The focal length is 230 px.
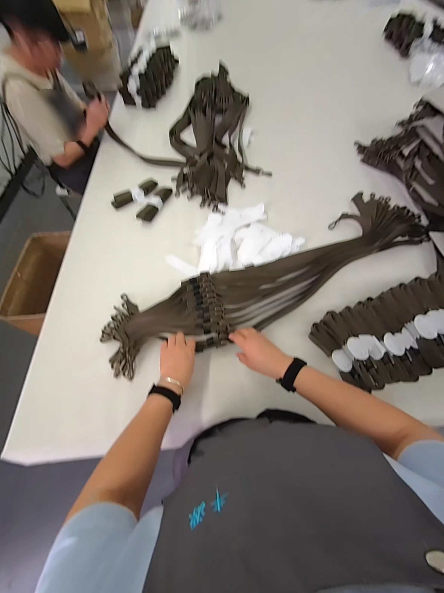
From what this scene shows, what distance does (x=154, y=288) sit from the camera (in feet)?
2.365

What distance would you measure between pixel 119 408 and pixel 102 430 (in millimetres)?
58

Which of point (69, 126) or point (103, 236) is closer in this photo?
point (103, 236)

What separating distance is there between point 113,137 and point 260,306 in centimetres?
114.1

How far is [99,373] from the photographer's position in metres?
0.597

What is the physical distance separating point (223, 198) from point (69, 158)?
2.584 ft

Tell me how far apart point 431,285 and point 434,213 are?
1.435 feet

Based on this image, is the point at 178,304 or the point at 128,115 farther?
the point at 128,115

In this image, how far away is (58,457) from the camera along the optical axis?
0.530 meters

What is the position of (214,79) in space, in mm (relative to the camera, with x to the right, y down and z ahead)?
(-40, -1231, 1293)

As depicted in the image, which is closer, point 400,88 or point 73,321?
point 73,321

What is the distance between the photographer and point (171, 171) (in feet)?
3.233

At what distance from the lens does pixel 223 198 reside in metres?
0.878

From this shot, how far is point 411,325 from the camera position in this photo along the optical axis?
20.67 inches

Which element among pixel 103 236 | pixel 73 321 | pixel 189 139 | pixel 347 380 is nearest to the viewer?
pixel 347 380

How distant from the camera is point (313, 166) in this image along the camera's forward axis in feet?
3.231

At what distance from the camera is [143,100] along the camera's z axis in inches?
49.08

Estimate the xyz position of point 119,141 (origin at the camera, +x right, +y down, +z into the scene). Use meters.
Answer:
(-0.500, -0.754, 1.112)

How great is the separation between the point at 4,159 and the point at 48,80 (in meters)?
0.393

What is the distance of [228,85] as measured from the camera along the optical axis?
4.199 feet

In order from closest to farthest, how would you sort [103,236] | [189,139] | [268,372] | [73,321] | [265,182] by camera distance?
[268,372]
[73,321]
[103,236]
[265,182]
[189,139]

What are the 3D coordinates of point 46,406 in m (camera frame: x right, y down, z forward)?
(-0.436, 0.273, 0.568)

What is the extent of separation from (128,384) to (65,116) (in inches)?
46.47
